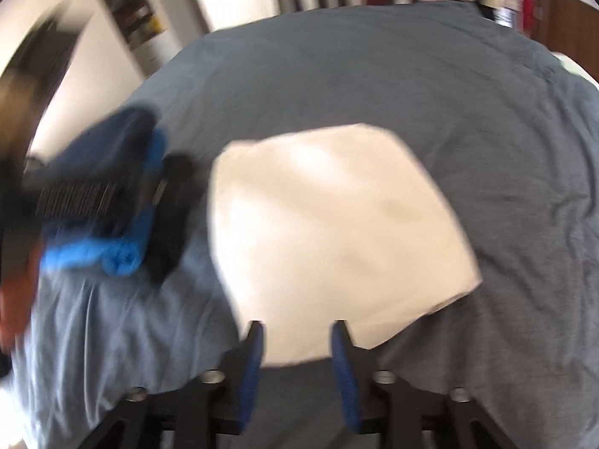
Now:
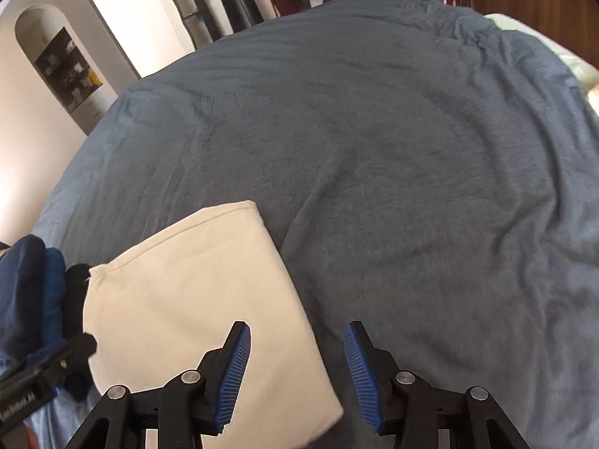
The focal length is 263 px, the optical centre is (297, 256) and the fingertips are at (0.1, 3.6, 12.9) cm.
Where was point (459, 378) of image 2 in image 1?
[537, 284]
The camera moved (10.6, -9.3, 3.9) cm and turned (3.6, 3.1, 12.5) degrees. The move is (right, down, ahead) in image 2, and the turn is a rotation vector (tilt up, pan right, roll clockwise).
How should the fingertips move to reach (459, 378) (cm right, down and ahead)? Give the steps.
In image 1: (537, 284)
Lens distortion: too large to triangulate
Estimated depth ~ 13.6 cm
Right of the camera ~ 10.8 cm
Down from the camera ~ 8.1 cm
From the fingertips = (right, down, depth) - fingertips = (10.8, 8.1, 13.6) - (0.1, 3.6, 12.9) = (10.7, 4.5, 0.7) cm
Between the fingers? no
